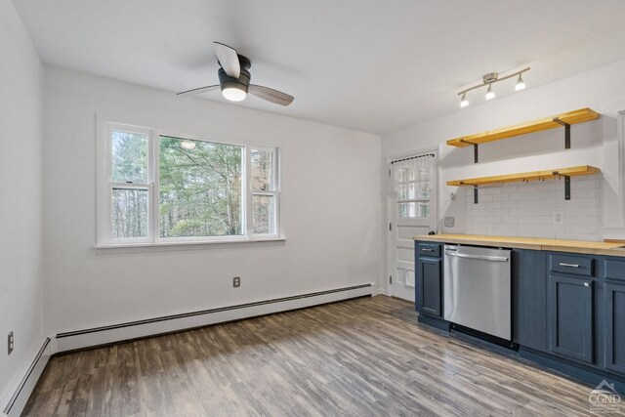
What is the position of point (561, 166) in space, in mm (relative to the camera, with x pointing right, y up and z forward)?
(2400, 406, 2898)

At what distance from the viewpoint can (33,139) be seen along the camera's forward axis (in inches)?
93.0

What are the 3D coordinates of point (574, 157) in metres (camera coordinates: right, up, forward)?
(2.46, 0.48, 2.82)

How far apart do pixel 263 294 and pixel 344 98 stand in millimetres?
2549

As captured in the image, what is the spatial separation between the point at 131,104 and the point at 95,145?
53 cm

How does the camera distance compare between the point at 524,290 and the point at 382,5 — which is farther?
the point at 524,290

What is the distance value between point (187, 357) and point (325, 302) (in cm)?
209

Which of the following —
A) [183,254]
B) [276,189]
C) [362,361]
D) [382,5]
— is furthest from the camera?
[276,189]

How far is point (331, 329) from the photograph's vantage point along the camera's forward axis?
3.28m

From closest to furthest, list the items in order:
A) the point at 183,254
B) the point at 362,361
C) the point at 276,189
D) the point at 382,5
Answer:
the point at 382,5, the point at 362,361, the point at 183,254, the point at 276,189

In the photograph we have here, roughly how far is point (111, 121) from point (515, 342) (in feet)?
14.0

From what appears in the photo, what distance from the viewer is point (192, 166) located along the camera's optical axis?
343 cm

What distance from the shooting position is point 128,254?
9.73 ft

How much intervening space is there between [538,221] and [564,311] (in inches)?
40.4

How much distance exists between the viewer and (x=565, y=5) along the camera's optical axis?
188cm

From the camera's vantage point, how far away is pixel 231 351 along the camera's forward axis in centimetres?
274

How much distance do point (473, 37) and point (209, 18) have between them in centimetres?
189

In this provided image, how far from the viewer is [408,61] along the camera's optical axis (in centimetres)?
256

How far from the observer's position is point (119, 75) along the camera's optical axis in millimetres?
2828

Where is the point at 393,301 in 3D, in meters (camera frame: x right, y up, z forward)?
(1.18, -1.35, 4.38)

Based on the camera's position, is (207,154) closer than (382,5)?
No

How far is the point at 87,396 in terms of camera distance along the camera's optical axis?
2.05 meters
